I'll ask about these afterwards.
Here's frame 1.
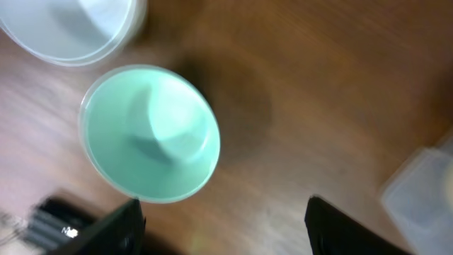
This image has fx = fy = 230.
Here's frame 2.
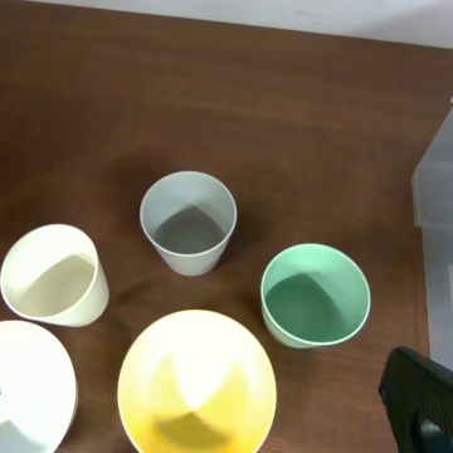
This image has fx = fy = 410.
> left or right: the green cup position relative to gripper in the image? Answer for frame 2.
Right.
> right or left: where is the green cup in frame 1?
Left.
